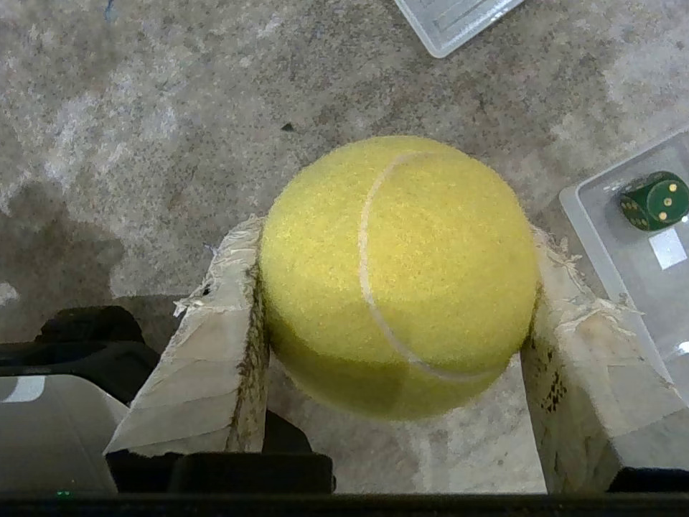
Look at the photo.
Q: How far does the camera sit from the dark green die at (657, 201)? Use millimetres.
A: Its depth is about 468 mm.
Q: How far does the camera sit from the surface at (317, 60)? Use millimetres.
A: Its depth is about 529 mm.
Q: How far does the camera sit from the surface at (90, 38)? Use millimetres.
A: Its depth is about 547 mm.
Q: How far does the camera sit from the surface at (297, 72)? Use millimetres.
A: Its depth is about 533 mm.
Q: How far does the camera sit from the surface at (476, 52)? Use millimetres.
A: Its depth is about 514 mm.
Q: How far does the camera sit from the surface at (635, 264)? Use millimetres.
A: Its depth is about 529 mm.
